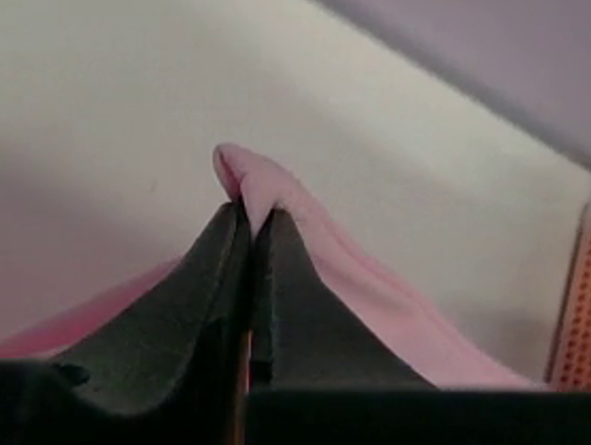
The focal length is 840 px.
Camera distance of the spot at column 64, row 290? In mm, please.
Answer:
441 mm
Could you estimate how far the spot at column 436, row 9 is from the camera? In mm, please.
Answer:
497 mm
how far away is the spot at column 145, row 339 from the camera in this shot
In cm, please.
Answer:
8.7 cm
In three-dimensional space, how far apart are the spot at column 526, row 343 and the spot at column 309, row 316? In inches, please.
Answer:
27.5 in
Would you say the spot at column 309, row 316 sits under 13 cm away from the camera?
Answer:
yes
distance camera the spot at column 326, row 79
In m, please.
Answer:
0.549 m
